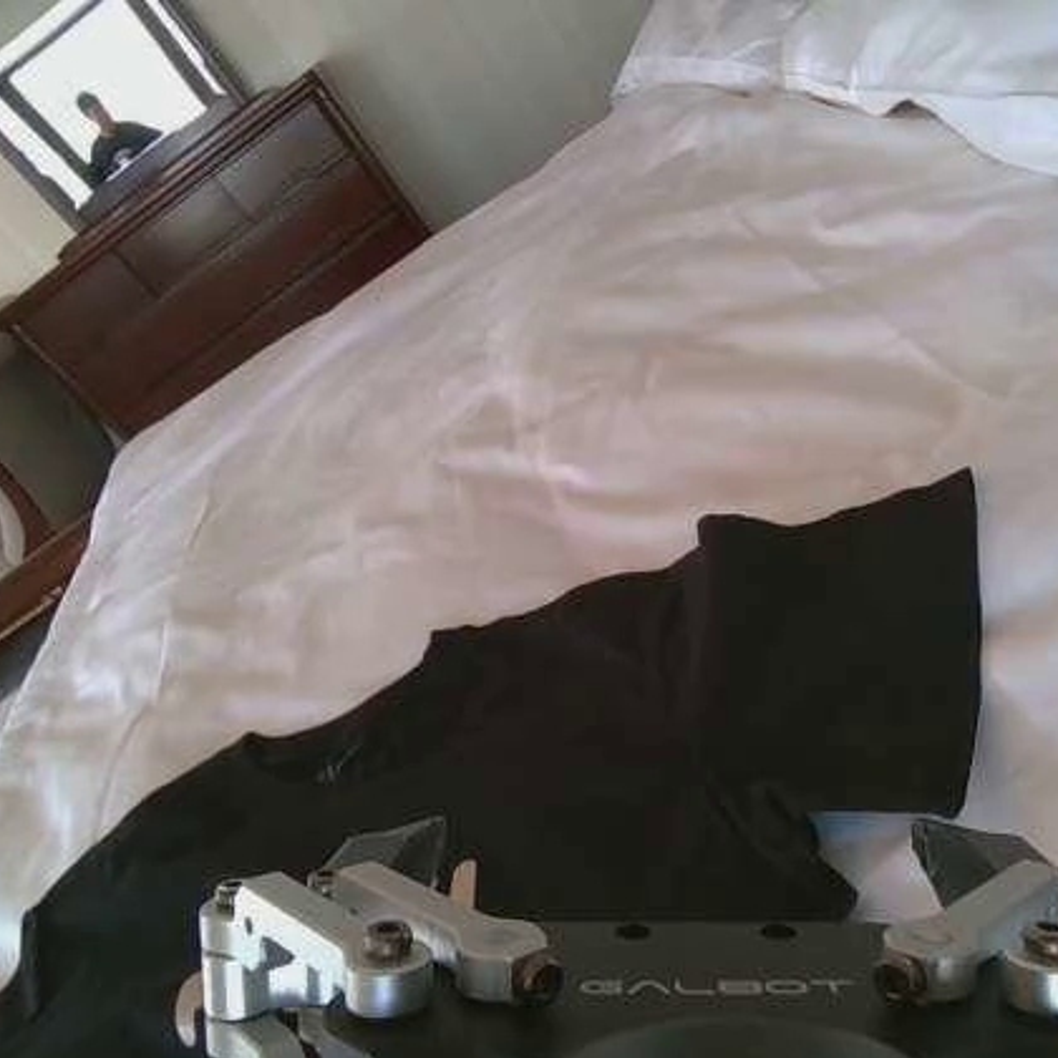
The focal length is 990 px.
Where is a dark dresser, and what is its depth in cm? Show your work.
Location: (278, 215)
Edge pixels: (56, 369), (368, 150)
Size in the image = sqrt((368 - 56)^2 + (369 - 150)^2) = 381 px
Real size: about 112.6 cm
Distance from the camera = focal length * real size / size in the image = 990 * 112.6 / 381 = 292.6 cm
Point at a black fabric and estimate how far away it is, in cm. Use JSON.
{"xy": [631, 744], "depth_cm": 48.9}
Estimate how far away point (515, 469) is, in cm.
77.1
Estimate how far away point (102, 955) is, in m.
0.575
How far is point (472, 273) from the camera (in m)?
1.233
